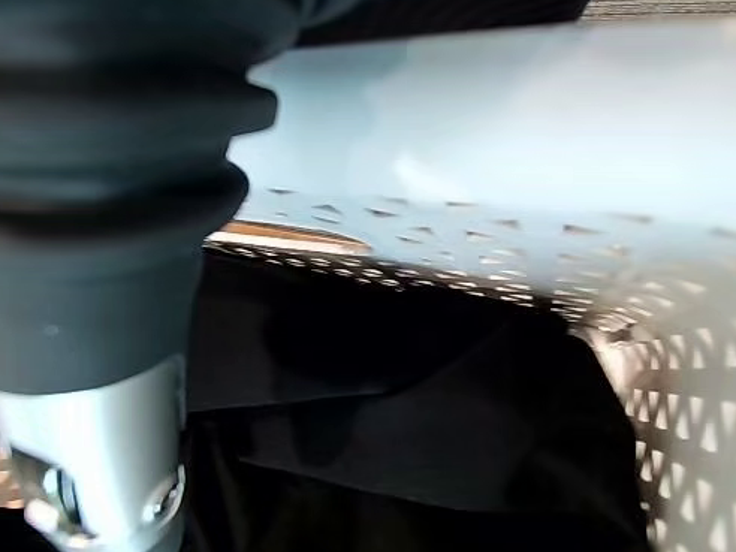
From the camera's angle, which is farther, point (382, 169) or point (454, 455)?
point (454, 455)

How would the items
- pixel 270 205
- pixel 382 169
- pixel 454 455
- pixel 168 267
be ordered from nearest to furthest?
pixel 168 267 → pixel 382 169 → pixel 270 205 → pixel 454 455

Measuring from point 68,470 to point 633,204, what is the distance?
8.4cm

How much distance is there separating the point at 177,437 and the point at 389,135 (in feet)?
0.184

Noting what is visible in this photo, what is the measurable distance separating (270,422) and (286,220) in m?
0.098

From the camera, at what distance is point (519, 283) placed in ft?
0.458

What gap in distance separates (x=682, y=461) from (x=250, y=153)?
0.131 m

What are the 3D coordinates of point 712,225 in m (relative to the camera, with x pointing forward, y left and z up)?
(0.065, -0.047, 0.007)

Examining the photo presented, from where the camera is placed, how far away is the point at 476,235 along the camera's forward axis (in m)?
0.096

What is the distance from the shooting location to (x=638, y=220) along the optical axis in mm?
69

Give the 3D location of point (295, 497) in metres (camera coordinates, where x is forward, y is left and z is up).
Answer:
(0.170, 0.027, -0.082)

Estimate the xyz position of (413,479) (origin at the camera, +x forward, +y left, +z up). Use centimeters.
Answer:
(16.1, -1.6, -7.1)

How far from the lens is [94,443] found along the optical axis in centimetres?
6.0

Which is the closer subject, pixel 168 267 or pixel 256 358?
pixel 168 267

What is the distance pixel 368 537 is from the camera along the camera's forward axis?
6.32 inches

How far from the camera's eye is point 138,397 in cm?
5.9

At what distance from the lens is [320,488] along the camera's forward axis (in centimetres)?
16.9

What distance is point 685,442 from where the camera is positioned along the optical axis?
12.2 cm

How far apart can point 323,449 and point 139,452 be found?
0.116m

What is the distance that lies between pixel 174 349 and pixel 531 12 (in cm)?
9.2

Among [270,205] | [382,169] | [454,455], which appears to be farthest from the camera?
[454,455]

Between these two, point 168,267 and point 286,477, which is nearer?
point 168,267

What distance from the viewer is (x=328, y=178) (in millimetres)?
77
